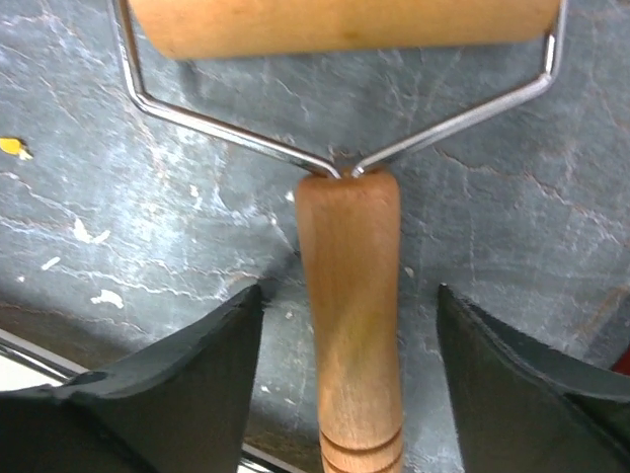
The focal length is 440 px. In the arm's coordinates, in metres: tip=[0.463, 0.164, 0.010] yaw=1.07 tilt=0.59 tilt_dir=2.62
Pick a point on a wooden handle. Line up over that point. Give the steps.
Wooden handle: at (192, 27)
Going straight down, the gripper lands at: (349, 294)
Error right in the image ≈ -0.036 m
Error up in the image ≈ 0.078 m
Image right, in the arm's axes = (cos(yaw), sin(yaw)) = (cos(1.07), sin(1.07)) = (0.480, 0.877)
Image up, in the arm's axes = (-sin(yaw), cos(yaw)) = (-0.877, 0.480)
Move = error right * image right + error up * image up = -0.036 * (0.480, 0.877) + 0.078 * (-0.877, 0.480) = (-0.086, 0.006) m
Target = tip + move = (0.463, 0.164) + (-0.086, 0.006) = (0.377, 0.170) m
Distance to move = sqrt((-0.086)^2 + 0.006^2) = 0.086 m
Lined up before moving (within 0.02 m)? 0.086 >= 0.02, so no
